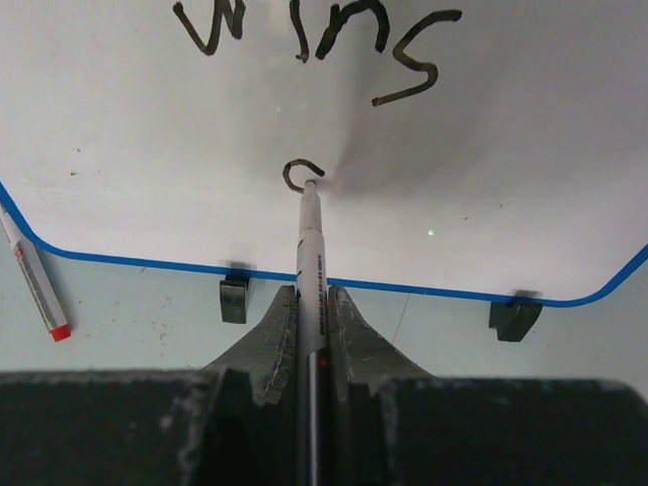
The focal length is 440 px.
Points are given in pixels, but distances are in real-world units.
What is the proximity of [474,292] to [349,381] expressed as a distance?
0.175m

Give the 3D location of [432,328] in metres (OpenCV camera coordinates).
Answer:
(0.063, 0.050, 0.254)

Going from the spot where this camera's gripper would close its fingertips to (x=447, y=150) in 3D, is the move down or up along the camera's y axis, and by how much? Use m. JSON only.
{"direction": "up", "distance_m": 0.052}

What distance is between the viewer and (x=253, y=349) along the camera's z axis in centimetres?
9.0

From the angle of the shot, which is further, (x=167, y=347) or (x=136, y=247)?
(x=167, y=347)

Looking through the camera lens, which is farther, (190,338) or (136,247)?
(190,338)

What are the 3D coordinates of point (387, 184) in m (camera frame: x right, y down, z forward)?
(0.025, -0.024, 0.177)

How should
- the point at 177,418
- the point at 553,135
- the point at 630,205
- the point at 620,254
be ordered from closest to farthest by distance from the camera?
the point at 177,418 → the point at 553,135 → the point at 630,205 → the point at 620,254

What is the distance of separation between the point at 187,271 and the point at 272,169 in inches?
4.13

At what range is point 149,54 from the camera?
14.0 cm

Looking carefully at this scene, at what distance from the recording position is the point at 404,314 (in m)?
0.253

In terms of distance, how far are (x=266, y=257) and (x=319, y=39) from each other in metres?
0.114

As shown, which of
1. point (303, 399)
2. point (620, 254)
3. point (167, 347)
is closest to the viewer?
point (303, 399)

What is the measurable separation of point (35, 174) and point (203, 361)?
131 millimetres

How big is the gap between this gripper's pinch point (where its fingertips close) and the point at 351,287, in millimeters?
87

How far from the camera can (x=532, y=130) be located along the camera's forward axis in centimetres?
15.2

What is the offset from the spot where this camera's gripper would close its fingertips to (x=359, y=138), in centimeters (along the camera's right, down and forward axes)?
(1.6, -5.6, 1.1)

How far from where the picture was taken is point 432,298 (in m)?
0.253

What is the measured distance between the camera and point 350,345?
0.300ft

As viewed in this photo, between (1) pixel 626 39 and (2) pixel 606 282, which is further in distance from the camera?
(2) pixel 606 282

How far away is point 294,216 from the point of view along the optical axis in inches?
7.68

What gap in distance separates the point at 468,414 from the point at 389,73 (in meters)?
0.127

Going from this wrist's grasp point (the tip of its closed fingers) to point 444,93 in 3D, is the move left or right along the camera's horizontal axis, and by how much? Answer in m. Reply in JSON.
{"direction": "right", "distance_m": 0.043}

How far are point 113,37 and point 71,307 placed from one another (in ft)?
0.559

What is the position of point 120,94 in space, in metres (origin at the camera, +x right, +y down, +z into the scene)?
(-0.072, -0.053, 0.152)

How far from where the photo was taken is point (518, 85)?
14.0 cm

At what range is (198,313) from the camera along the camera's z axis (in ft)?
0.821
